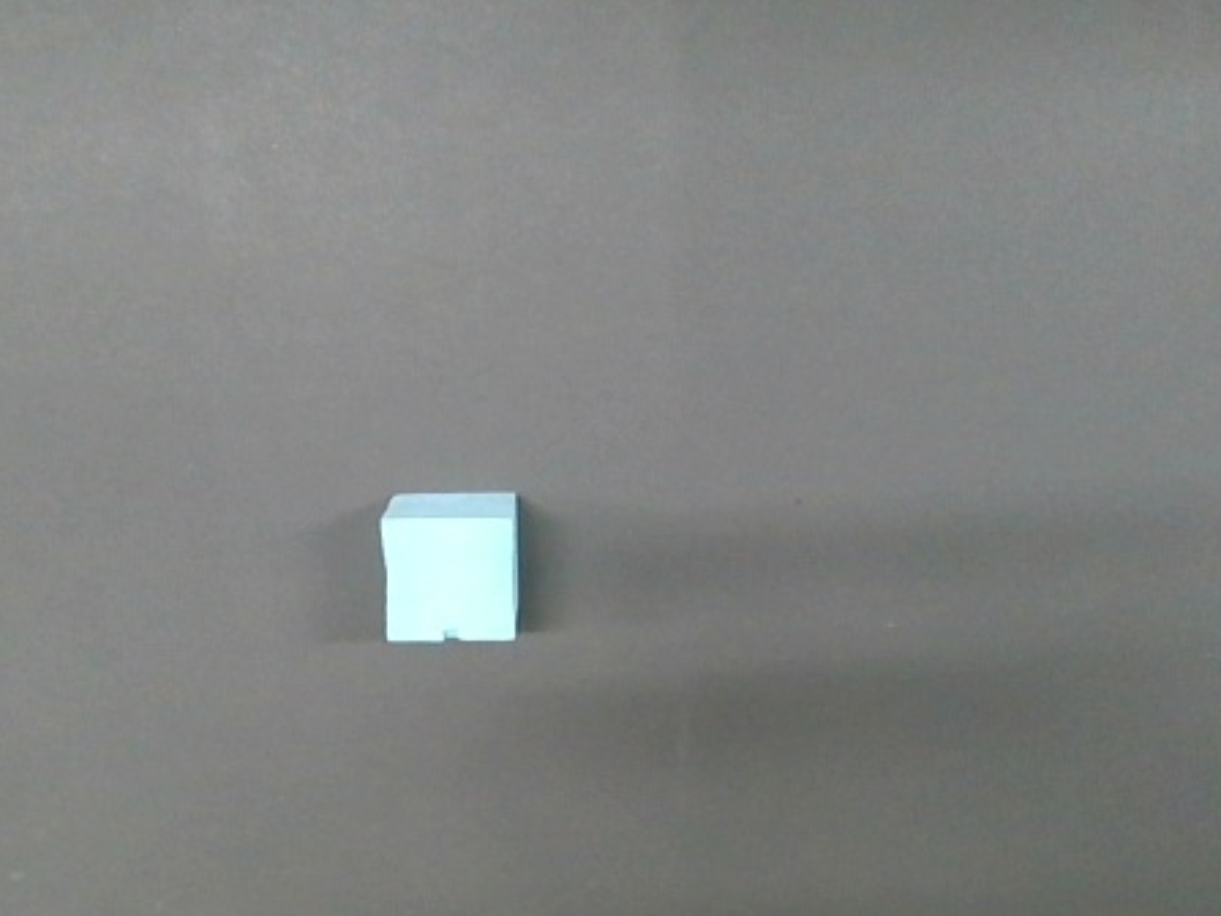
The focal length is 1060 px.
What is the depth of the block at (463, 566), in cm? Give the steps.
Actual size ≈ 6.0 cm
Edge pixels: (386, 569), (516, 565)
Size in pixels = √((516 − 386)² + (569 − 565)²) = 130 px
Distance from the camera = focal length × actual size ÷ size in pixels = 1060 × 6.0 ÷ 130 = 48.9 cm
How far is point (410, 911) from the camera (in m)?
0.61
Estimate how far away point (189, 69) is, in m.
0.48
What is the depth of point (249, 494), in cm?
54.0
